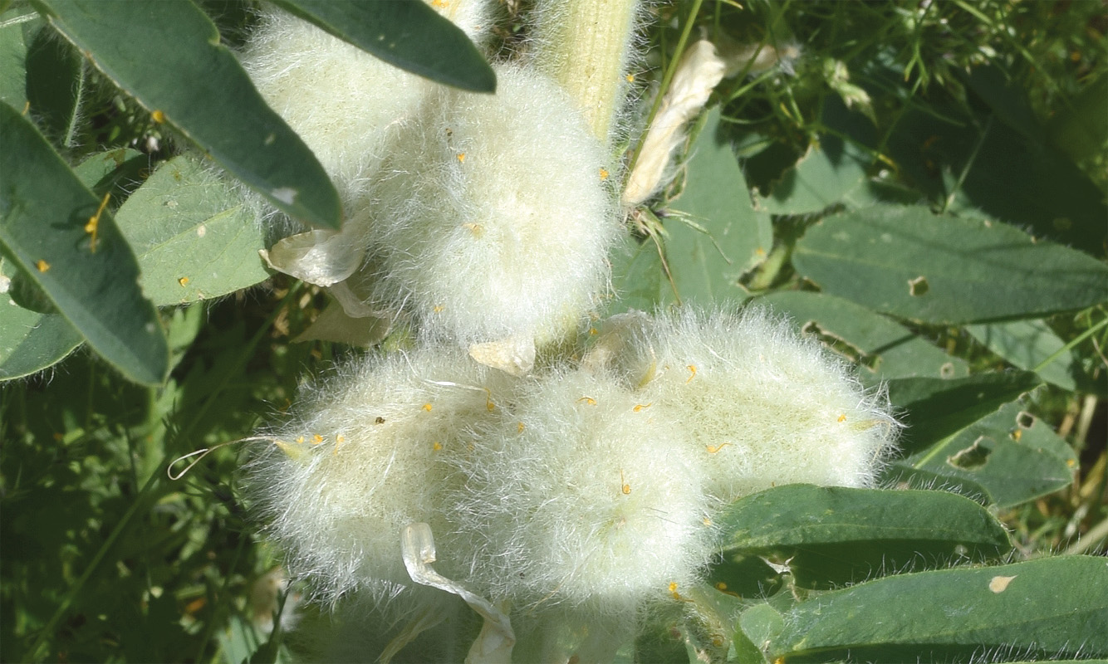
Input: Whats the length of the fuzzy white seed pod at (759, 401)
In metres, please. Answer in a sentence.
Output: It measures roughly 0.026 m.
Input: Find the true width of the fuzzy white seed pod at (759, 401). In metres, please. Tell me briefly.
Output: Best guess: 0.015 m.
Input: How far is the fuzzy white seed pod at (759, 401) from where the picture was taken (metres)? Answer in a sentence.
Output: Its depth is about 0.118 m.
